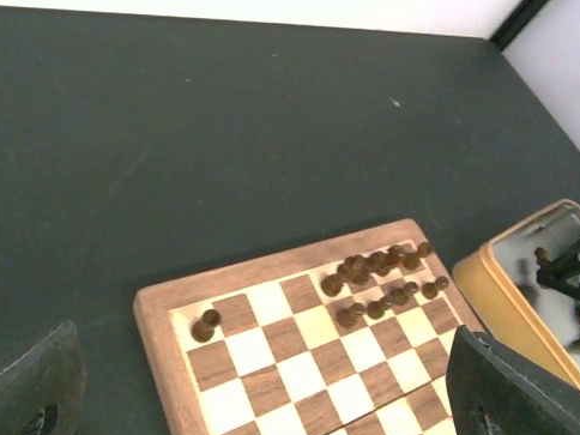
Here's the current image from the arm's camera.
Determine the lateral and vertical displacement of the end effector required to align it with the board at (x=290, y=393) in the gripper's own frame.
1) right: 0.02 m, up: 0.21 m
2) right: 0.02 m, down: 0.21 m
2) right: 0.02 m, down: 0.21 m
How far to go forward till I'm level with the board?
1) 0.17 m
2) 0.66 m
3) 0.09 m
4) 0.34 m
1) 0.17 m
